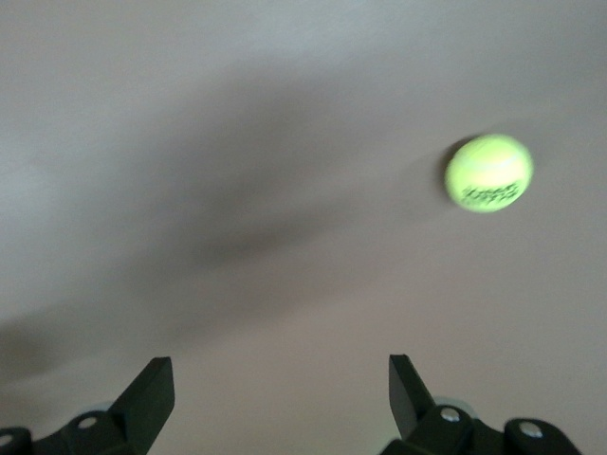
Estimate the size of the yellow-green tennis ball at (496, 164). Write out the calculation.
Physical span ≈ 7.5 cm
Opposite edges: (458, 203), (519, 142)
Apparent span = √((519 - 458)² + (203 - 142)²) = 86 px
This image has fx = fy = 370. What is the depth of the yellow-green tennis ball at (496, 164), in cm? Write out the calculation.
Depth = focal length × physical span / apparent span = 370 × 7.5 / 86 = 32.3 cm
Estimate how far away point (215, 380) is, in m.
0.472
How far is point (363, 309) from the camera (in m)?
0.435
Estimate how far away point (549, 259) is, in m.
0.416
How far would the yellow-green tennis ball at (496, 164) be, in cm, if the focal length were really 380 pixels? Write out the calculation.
Depth = focal length × physical span / apparent span = 380 × 7.5 / 86 = 33.1 cm
